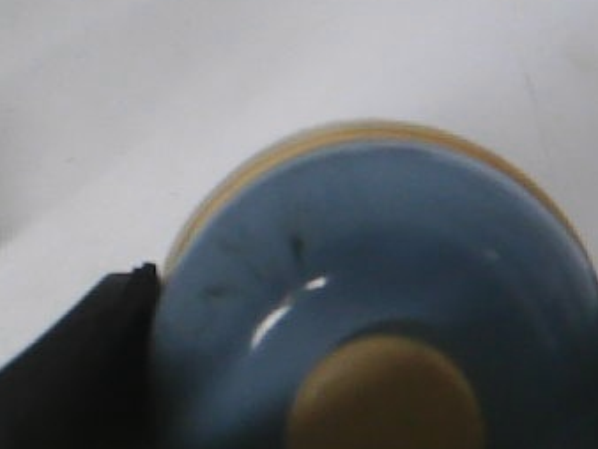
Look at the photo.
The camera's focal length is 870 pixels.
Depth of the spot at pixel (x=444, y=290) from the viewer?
9.3 cm
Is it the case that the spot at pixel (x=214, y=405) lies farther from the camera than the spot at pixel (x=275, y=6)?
no
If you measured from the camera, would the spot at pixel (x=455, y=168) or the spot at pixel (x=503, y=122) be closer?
the spot at pixel (x=455, y=168)
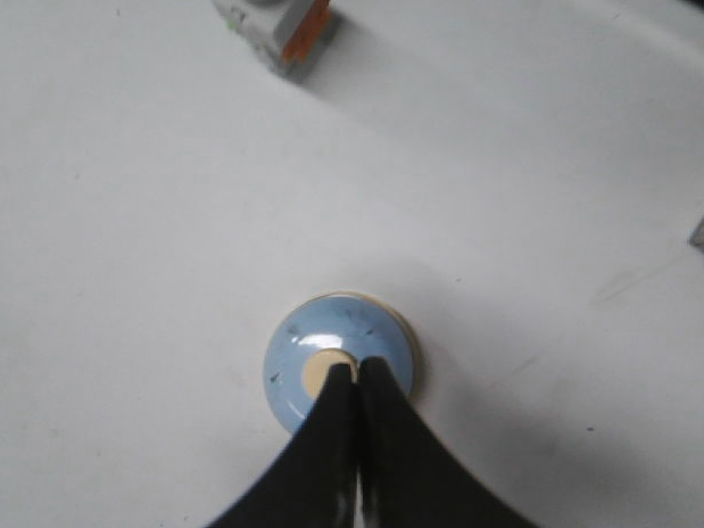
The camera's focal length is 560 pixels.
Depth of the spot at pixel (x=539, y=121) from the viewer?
24.2 cm
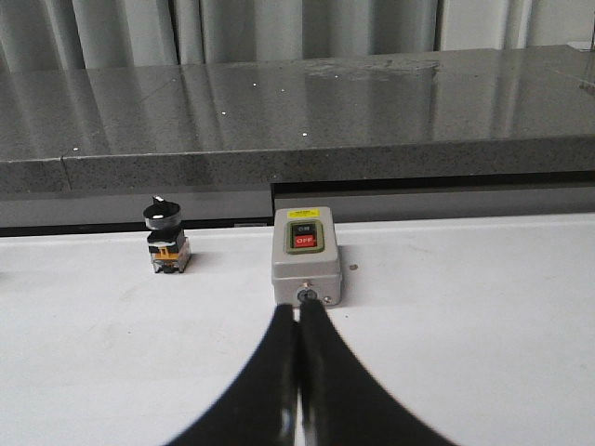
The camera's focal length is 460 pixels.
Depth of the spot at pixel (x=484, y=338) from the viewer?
35.5 cm
